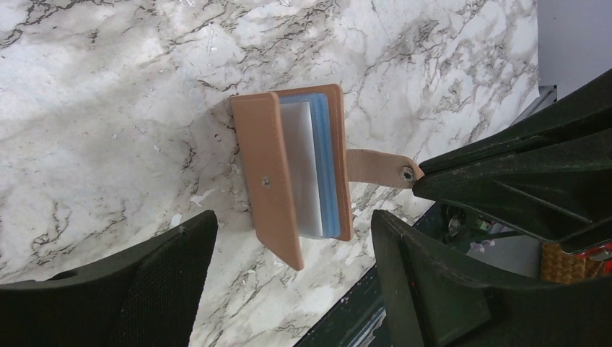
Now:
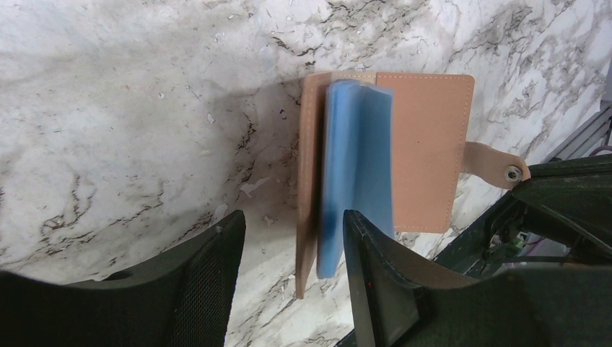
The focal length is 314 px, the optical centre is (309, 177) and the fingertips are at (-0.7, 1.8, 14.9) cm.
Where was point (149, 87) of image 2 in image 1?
[103, 130]
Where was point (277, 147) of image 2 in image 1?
[217, 164]
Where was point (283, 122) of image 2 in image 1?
[218, 144]
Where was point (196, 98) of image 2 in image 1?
[142, 134]
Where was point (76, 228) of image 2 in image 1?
[58, 243]
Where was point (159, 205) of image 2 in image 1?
[123, 219]
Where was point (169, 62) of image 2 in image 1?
[117, 111]
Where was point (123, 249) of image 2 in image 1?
[98, 256]
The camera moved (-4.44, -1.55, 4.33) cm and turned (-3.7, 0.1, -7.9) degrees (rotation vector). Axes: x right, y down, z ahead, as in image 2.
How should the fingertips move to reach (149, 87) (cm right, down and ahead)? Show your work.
Match in image 1: (103, 130)
Lens distortion: small
Corrected for the turn = (103, 130) rotated by (3.7, -0.1, 7.9) degrees = (109, 81)
Shift in x = 109 - 149 = -40 px
Pixels from centre = 109 - 309 = -200 px
Depth = (focal length × move right - pixels from centre × move ahead) / shift = (314 × (-4.44) - (-200) × 4.33) / (-40) = (-1394.16 - (-866)) / (-40) = -528.16 / (-40) = 13.2 cm
Right of the camera = (x - centre x) × depth / focal length = (149 - 309) × 13.2 / 314 = -6.7 cm
Down from the camera = (y - centre y) × depth / focal length = (87 - 177) × 13.2 / 314 = -3.8 cm
Offset = (right, down, depth) - fingertips = (-6.7, -3.8, 13.2) - (-0.7, 1.8, 14.9) = (-6.0, -5.6, -1.7) cm
Would closing now pinch that exact spot? no
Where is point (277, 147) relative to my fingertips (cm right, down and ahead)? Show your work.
Match in image 1: (217, 164)
Lens distortion: small
Corrected for the turn = (217, 164) rotated by (3.7, -0.1, 7.9) degrees = (220, 131)
Shift in x = 220 - 277 = -57 px
Pixels from centre = 220 - 309 = -89 px
Depth = (focal length × move right - pixels from centre × move ahead) / shift = (314 × (-4.44) - (-89) × 4.33) / (-57) = (-1394.16 - (-385.37)) / (-57) = -1008.79 / (-57) = 17.7 cm
Right of the camera = (x - centre x) × depth / focal length = (277 - 309) × 17.7 / 314 = -1.8 cm
Down from the camera = (y - centre y) × depth / focal length = (147 - 177) × 17.7 / 314 = -1.7 cm
Offset = (right, down, depth) - fingertips = (-1.8, -1.7, 17.7) - (-0.7, 1.8, 14.9) = (-1.1, -3.5, 2.8) cm
Would closing now pinch that exact spot? no
